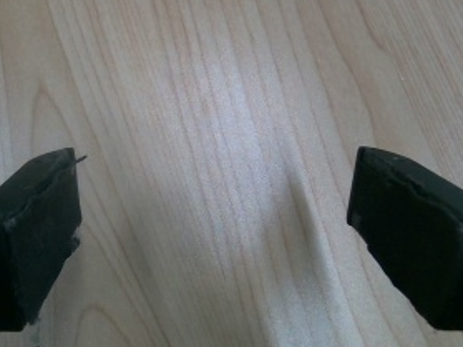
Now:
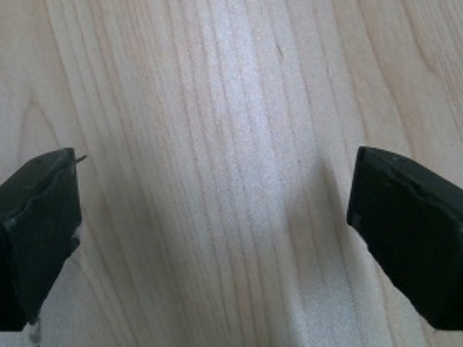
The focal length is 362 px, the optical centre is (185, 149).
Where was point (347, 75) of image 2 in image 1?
[311, 55]
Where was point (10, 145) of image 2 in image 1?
[23, 128]
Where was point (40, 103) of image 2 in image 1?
[48, 91]
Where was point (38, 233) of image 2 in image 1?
on the gripper
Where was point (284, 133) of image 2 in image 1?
[260, 106]
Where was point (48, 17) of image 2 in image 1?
[52, 19]
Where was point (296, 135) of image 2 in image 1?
[271, 107]
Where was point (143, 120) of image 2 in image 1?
[138, 101]
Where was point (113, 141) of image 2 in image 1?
[113, 120]
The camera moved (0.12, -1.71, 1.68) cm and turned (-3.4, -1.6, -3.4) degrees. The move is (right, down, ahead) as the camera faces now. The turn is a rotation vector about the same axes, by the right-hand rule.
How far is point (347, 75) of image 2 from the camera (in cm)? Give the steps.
In image 1: (311, 55)
Lens distortion: small
With the camera's turn undone = (311, 55) rotated by (3.4, 1.6, 3.4) degrees = (331, 39)
Shift in y = 39 − 75 = -36 px
Pixels from centre = 39 − 149 = -110 px
Depth = (focal length × move down − pixels from centre × move ahead) / shift = (362 × (-1.71) − (-110) × 1.68) / (-36) = (-619.02 − (-184.8)) / (-36) = -434.22 / (-36) = 12.1 cm
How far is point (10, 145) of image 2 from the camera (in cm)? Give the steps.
In image 1: (23, 128)
Lens distortion: small
With the camera's turn undone = (23, 128) rotated by (3.4, 1.6, 3.4) degrees = (36, 97)
Shift in y = 97 − 145 = -48 px
Pixels from centre = 97 − 149 = -52 px
Depth = (focal length × move down − pixels from centre × move ahead) / shift = (362 × (-1.71) − (-52) × 1.68) / (-48) = (-619.02 − (-87.36)) / (-48) = -531.66 / (-48) = 11.1 cm
